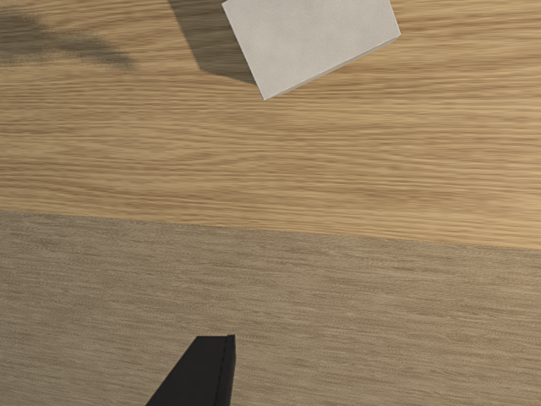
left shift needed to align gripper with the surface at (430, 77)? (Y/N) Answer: N
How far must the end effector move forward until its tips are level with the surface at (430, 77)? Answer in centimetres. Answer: The surface at (430, 77): 30.1 centimetres.
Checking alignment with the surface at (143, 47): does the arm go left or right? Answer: For the surface at (143, 47), it's left.
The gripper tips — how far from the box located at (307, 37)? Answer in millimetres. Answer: Close to 241 millimetres.
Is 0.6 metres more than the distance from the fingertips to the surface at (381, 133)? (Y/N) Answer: Y
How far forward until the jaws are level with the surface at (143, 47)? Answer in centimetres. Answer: 36.3 centimetres more.
